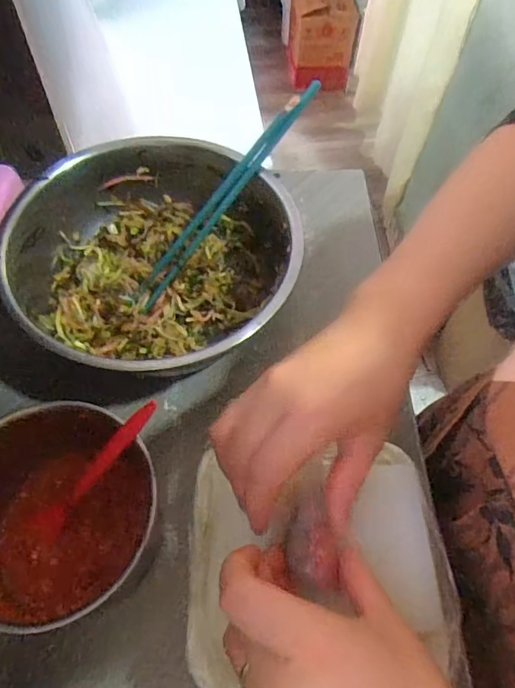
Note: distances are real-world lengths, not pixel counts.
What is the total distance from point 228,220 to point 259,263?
1.99 inches

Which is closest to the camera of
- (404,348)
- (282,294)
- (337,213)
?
(404,348)

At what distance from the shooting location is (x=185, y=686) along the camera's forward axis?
29.0 cm

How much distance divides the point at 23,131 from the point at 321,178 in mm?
293

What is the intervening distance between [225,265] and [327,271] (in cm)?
9.8

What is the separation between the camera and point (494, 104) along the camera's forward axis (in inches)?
42.66

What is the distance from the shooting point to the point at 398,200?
1591mm

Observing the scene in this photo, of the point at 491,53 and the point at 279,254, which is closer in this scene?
the point at 279,254

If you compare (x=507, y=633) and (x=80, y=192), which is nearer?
(x=507, y=633)

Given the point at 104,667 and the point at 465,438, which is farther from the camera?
the point at 465,438

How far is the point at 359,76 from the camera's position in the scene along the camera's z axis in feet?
7.012

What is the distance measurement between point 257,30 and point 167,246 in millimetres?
2157

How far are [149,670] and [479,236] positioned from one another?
33.0 cm

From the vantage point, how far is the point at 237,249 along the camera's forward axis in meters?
0.436

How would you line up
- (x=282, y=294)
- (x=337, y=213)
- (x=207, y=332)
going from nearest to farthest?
1. (x=282, y=294)
2. (x=207, y=332)
3. (x=337, y=213)

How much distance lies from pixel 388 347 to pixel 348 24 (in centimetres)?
229.8

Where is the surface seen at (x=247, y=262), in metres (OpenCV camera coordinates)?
(-0.009, -0.072, 0.432)

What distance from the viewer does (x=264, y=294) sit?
0.413 metres

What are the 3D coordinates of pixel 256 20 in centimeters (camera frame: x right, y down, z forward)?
(-0.5, -141.6, 212.3)

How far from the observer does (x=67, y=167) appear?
39.7 cm

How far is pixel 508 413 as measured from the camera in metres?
0.229

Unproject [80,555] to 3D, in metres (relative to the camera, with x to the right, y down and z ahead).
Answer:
(-0.109, 0.131, 0.299)

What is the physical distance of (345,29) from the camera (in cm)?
207.8
